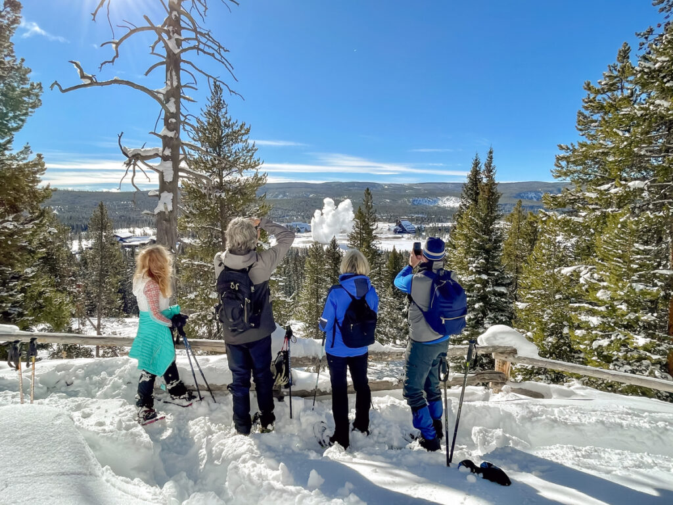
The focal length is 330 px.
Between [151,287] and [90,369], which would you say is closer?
[151,287]

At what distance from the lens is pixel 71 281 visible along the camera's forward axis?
2698 centimetres

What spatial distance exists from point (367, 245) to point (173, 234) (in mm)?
19338

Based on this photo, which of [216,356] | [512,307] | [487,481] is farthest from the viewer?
[512,307]

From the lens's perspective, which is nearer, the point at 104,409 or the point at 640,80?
the point at 104,409

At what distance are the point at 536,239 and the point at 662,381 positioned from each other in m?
25.6

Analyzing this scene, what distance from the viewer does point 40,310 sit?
13039 mm

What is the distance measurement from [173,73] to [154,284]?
472 cm

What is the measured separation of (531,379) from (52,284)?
24.8 meters

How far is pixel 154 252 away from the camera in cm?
427

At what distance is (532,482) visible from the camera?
10.3 ft

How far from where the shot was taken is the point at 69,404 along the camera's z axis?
4.27 meters

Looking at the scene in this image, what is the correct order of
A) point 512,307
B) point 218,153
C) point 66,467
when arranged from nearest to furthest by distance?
point 66,467 < point 218,153 < point 512,307

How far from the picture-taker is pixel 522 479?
3203mm

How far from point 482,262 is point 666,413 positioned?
13235 millimetres

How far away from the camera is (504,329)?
645cm

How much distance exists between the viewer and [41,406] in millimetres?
3117

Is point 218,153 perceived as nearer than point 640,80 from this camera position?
No

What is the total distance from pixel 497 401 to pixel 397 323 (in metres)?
26.0

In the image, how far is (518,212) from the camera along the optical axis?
32.4 metres

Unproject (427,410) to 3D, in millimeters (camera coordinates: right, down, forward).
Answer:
(1079, 1874, 3922)

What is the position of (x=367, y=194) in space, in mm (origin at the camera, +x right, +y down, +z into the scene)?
(2379, -4383, 25203)

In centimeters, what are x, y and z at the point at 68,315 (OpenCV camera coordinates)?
(-1136, 268, 1399)
